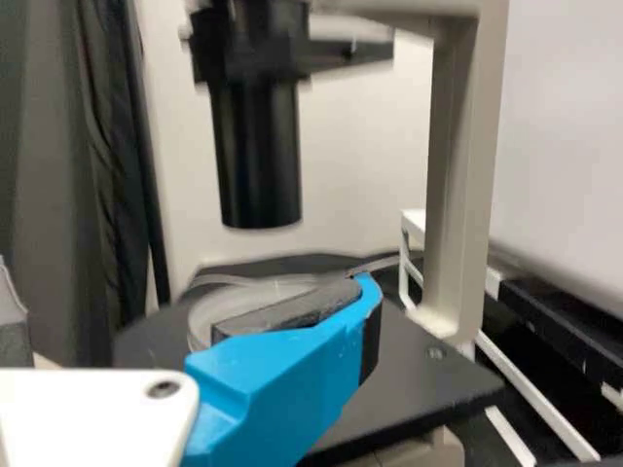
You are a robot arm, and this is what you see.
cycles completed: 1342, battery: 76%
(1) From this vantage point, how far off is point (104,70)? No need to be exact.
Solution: Approximately 126 centimetres
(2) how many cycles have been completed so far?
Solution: 1342 cycles have been completed.
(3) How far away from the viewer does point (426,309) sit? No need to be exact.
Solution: Approximately 30 centimetres
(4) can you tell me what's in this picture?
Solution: a blue and black gripper reaches over a dark platform with a round clear dish on it, under a black cylinder held by a pale frame.
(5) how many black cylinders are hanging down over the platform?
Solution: just one
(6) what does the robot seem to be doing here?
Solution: handling a round dish on the platform
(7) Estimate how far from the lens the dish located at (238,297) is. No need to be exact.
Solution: Approximately 28 centimetres
